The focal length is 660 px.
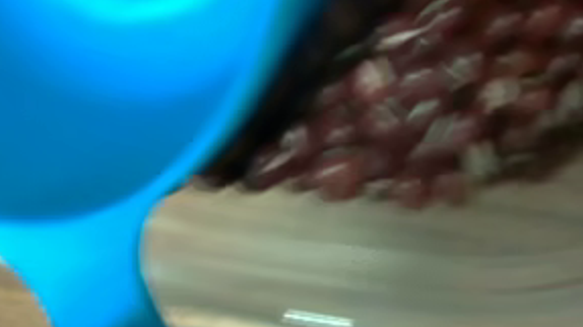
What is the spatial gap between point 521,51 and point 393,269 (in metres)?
0.084

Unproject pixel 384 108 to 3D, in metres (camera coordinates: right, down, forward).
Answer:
(0.013, -0.008, 0.103)

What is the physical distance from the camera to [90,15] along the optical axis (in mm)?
105

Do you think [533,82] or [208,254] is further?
[208,254]

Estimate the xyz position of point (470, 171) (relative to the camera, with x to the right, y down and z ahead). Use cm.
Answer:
(2.6, 0.1, 10.5)

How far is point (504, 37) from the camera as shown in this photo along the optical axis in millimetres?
99

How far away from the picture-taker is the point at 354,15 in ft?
0.330

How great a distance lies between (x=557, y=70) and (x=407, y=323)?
94mm

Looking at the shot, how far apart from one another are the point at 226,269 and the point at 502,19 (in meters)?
0.113

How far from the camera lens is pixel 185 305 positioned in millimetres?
199

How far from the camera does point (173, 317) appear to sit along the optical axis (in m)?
0.203

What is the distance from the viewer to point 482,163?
0.342 feet

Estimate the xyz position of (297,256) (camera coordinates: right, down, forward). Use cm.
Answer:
(0.1, 2.5, 17.9)

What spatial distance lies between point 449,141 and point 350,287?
8.3 centimetres

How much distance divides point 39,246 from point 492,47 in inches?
2.68

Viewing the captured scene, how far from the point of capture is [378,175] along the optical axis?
0.107 meters

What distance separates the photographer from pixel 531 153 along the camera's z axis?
0.105m

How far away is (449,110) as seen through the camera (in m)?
0.102

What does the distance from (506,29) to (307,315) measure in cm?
10.9
